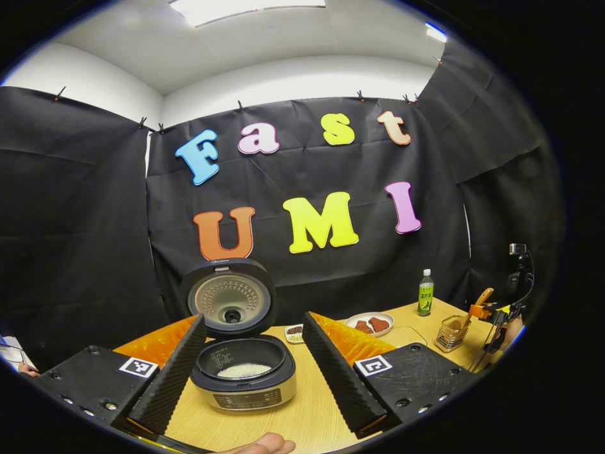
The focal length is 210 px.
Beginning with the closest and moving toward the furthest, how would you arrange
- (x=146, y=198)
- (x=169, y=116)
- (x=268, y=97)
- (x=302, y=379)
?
(x=302, y=379) → (x=146, y=198) → (x=268, y=97) → (x=169, y=116)

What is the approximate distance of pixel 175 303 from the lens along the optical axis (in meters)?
0.879

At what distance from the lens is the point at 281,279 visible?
37.78 inches

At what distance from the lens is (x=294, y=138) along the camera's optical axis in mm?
1053

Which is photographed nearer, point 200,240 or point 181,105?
point 200,240

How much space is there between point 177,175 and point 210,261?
2.894ft

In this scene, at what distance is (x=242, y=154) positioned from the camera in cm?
102.2

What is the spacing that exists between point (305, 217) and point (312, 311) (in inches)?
21.04

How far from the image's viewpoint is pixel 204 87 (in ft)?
4.300

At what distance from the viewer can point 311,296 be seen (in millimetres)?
956

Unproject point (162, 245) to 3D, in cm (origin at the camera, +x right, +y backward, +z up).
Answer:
(-72.8, -88.8, -11.6)

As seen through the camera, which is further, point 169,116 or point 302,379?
point 169,116

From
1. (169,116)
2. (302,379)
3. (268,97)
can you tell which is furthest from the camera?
(169,116)

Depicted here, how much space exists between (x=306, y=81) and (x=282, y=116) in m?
0.500

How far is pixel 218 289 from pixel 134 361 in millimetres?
379

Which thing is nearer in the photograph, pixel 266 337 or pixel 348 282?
pixel 266 337

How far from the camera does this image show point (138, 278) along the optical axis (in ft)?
2.425

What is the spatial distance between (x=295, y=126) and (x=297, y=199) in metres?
0.496

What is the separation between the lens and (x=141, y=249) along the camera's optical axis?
2.606 ft

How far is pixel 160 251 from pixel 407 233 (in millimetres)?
1317

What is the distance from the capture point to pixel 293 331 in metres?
0.754

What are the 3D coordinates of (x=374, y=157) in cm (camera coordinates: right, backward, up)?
(42.3, -105.0, 43.2)

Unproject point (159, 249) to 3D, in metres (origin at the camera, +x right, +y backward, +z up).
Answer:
(-0.744, -0.878, -0.140)
